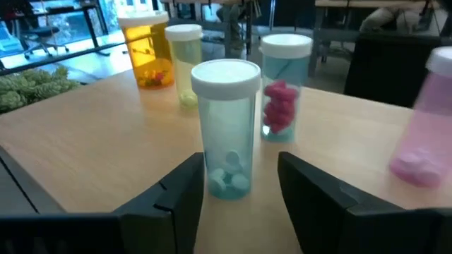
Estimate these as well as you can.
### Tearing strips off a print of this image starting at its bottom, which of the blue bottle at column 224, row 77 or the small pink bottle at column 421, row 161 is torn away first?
The small pink bottle

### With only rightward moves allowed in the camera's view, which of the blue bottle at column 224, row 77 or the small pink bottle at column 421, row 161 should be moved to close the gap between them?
The blue bottle

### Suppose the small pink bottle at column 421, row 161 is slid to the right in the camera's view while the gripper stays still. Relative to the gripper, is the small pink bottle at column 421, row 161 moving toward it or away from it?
Away from it

